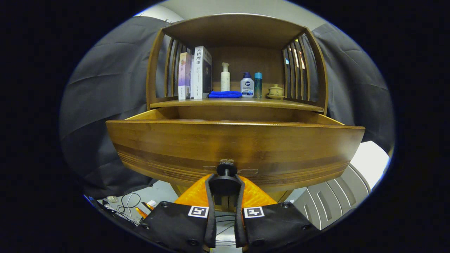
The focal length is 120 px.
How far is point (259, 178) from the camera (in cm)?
15.7
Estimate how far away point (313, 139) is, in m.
0.13
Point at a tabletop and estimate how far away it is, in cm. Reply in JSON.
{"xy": [299, 104], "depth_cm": 26.8}
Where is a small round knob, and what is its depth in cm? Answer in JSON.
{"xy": [226, 168], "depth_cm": 14.0}
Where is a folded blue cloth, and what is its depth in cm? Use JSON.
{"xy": [225, 94], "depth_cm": 43.2}
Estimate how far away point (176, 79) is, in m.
0.42
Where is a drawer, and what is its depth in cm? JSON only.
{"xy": [232, 144], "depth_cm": 14.1}
